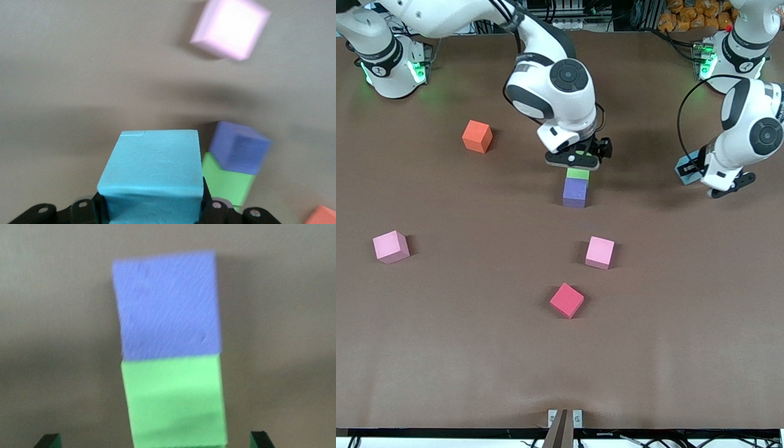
(1) how far ahead of the gripper tips is the green block at <173, 401> along its axis
(A) 0.040 m
(B) 0.024 m
(C) 0.015 m
(D) 0.065 m
Solution: A
(2) Say whether the purple block at <167, 305> is less than 0.03 m from the pincer tips.
(A) Yes
(B) No
Solution: B
(3) Compute the x-y correction (end-effector frame, no approach) needed to point the gripper at the green block at <173, 401>. In meters, please.
Solution: 0.008 m to the right; 0.003 m up
